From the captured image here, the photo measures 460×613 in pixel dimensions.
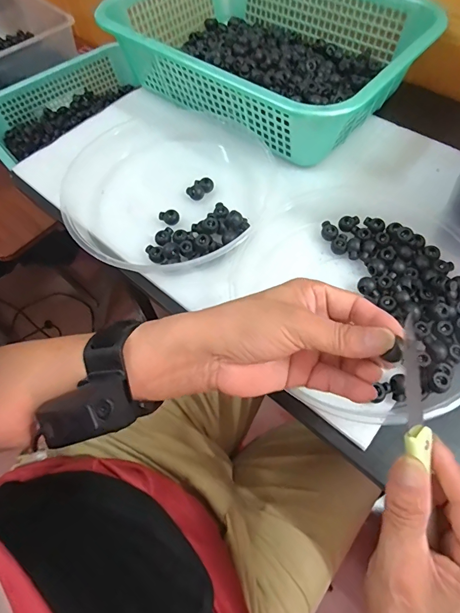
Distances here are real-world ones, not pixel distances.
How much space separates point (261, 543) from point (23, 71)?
98.3 cm

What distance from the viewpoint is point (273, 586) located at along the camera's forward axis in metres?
0.409

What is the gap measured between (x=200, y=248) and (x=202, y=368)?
163mm

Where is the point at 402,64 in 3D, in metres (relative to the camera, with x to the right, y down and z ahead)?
(0.190, -0.265, 0.402)

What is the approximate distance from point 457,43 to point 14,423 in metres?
0.682

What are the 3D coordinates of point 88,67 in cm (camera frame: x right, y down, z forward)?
(-31.7, -53.8, 84.3)

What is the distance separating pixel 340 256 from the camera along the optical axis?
40.2 cm

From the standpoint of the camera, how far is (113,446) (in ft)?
1.492

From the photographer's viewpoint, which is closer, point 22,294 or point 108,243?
point 108,243

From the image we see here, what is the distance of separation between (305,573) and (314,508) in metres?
0.066

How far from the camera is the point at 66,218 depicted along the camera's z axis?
1.325 ft

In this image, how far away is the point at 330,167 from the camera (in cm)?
46.2

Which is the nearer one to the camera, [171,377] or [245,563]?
[171,377]

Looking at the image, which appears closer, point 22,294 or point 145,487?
point 145,487

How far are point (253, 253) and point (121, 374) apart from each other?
205 millimetres

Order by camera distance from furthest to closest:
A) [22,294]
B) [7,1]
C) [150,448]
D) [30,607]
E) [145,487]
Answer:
[22,294], [7,1], [150,448], [145,487], [30,607]

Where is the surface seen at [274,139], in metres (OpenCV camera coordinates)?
(0.054, -0.198, 0.446)

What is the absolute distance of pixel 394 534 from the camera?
0.738ft

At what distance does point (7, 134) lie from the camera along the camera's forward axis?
0.779 meters

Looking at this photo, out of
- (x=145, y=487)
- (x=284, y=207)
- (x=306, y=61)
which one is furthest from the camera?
(x=306, y=61)

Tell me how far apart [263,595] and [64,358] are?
314 millimetres

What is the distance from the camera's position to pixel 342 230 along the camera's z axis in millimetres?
412

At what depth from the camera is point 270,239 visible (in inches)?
16.35
